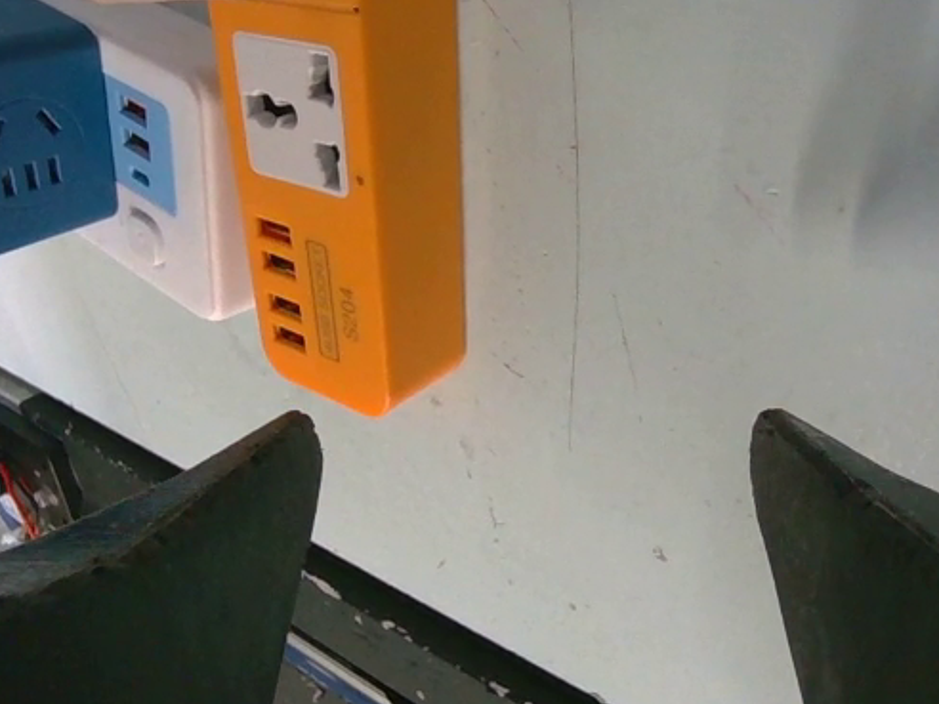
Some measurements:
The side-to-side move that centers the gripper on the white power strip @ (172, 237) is 10.5 cm left.
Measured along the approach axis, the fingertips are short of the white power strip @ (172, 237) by 9.1 cm.
